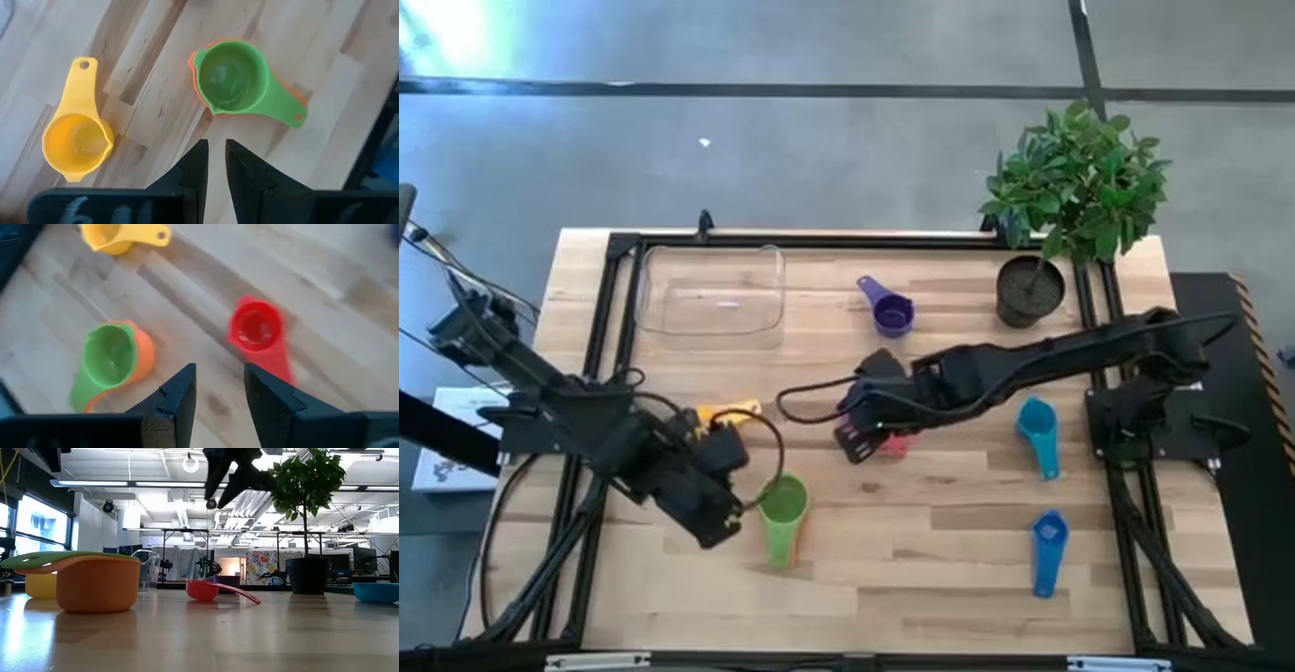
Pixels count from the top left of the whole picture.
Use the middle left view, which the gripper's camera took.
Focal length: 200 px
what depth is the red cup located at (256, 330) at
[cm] Close to 25.2 cm.
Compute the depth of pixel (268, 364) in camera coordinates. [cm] 23.0 cm.
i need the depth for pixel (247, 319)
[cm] Depth: 24.9 cm.
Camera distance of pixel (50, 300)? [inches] The depth is 14.2 in.
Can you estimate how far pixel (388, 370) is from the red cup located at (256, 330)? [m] My estimate is 0.148 m.
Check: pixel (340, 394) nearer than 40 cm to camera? Yes.
